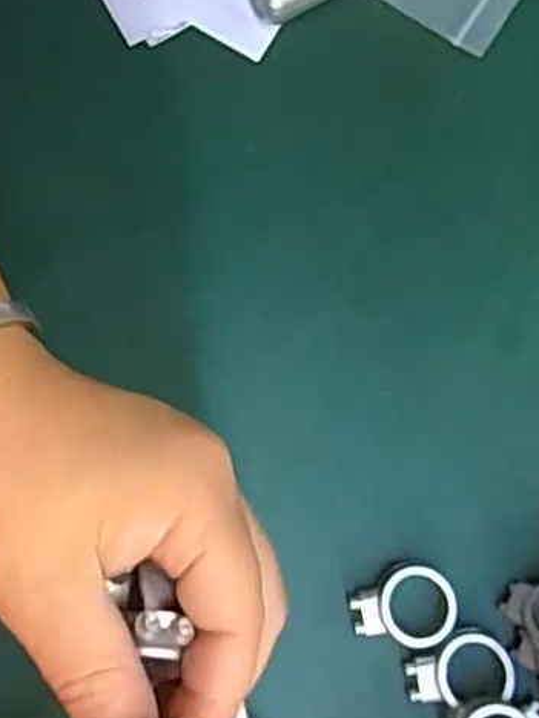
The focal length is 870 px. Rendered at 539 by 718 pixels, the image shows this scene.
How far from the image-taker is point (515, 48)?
13.42 inches

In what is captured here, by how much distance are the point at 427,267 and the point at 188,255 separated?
8.9 centimetres

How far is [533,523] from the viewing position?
1.043ft

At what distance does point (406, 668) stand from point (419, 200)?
0.163 meters

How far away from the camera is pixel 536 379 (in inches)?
12.80

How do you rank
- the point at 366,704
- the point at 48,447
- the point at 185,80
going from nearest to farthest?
1. the point at 48,447
2. the point at 366,704
3. the point at 185,80

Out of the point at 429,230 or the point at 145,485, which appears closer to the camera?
the point at 145,485

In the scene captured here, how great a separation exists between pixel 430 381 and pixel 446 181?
7.6 cm

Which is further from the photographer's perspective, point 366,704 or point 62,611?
point 366,704

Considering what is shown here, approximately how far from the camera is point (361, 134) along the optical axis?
0.328 meters

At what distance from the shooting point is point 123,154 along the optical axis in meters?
0.327

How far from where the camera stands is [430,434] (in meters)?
0.317

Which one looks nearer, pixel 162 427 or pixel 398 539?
pixel 162 427

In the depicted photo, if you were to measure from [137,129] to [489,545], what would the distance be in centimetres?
19.8

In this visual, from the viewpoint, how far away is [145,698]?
0.687ft

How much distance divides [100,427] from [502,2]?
24.9cm

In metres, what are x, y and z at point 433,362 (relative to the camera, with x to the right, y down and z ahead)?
(0.059, 0.000, 0.320)

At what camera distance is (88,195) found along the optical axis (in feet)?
1.066

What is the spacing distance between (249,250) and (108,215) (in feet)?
0.183

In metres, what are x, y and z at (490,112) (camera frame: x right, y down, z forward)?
(0.085, -0.096, 0.335)

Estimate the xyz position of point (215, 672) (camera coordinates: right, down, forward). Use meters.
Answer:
(-0.013, 0.073, 0.213)

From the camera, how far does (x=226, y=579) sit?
21.1cm

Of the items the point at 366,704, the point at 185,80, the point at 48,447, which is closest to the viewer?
the point at 48,447
